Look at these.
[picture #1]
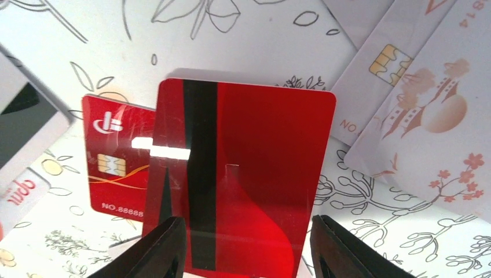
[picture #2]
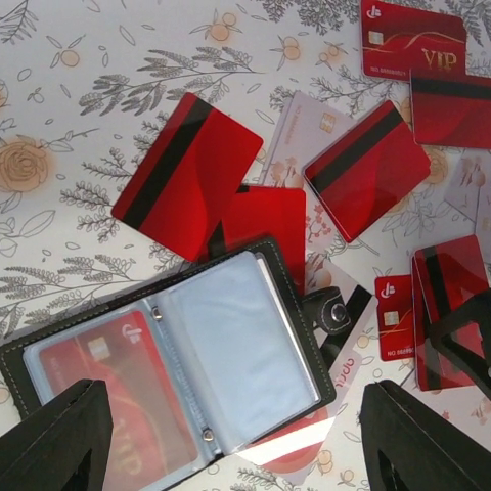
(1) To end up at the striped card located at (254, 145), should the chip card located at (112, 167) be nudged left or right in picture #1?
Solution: right
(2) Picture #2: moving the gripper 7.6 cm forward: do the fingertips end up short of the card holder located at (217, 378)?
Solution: yes
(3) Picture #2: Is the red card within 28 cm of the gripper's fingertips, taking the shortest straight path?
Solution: yes
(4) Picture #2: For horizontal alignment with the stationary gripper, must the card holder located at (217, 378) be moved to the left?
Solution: no
